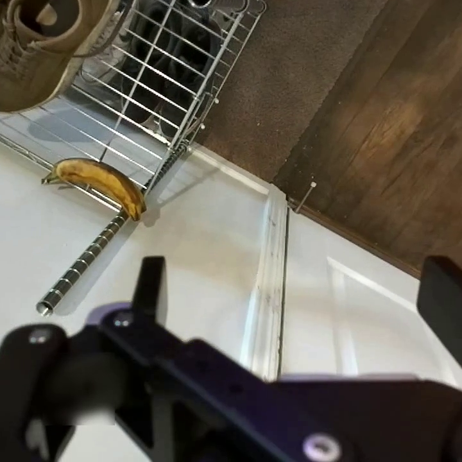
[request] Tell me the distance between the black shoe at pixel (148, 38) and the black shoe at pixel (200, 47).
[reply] Roughly 118 millimetres.
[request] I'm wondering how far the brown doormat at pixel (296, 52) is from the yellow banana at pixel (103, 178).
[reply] Roughly 753 millimetres.
